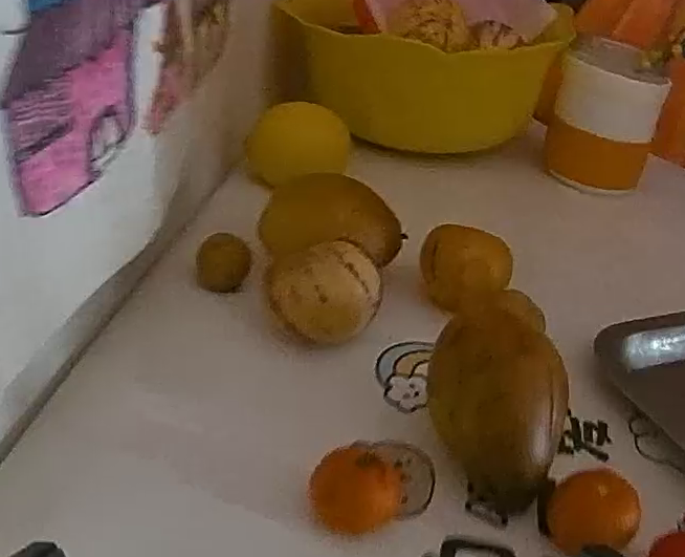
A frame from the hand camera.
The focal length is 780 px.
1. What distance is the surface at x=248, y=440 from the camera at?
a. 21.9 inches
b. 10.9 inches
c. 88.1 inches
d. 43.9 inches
b
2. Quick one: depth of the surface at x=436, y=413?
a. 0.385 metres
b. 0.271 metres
b
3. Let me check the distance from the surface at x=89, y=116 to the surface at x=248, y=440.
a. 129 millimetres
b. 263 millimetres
a
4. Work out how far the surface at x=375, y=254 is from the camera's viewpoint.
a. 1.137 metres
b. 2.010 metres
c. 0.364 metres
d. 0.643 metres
c
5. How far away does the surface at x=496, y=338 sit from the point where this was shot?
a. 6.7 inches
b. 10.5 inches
b
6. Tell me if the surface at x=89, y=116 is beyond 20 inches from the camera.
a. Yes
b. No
b
